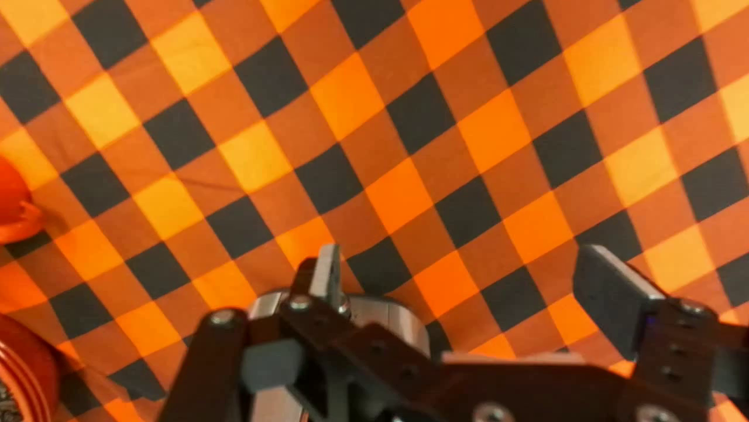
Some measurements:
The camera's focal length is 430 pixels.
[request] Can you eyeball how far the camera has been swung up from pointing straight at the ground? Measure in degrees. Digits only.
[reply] 17
